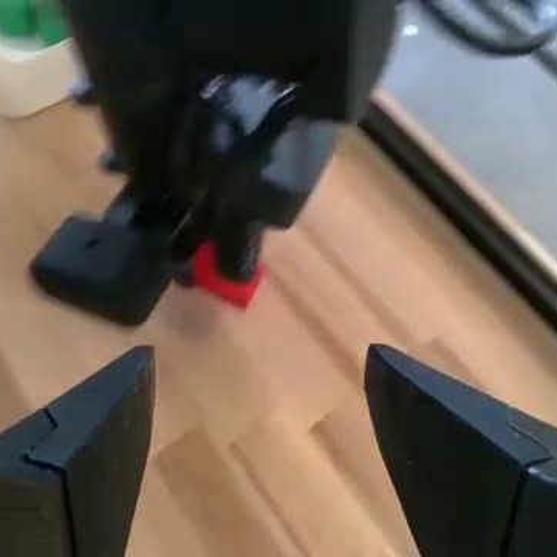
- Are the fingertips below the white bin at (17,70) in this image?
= yes
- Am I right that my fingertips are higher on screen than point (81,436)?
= yes
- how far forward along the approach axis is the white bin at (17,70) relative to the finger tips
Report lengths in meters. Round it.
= 0.30
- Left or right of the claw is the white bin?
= left
